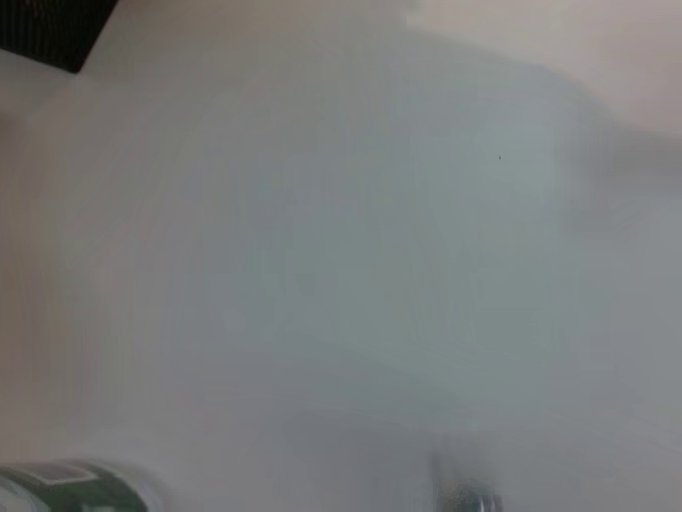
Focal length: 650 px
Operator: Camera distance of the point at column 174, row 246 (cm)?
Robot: Approximately 22.0 cm
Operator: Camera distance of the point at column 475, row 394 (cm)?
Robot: Approximately 20.6 cm
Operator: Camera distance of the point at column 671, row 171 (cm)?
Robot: Approximately 22.7 cm
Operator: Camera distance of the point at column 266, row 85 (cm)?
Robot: Approximately 23.8 cm
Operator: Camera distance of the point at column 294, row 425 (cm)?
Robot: Approximately 20.3 cm
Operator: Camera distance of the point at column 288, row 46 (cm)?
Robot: Approximately 24.3 cm
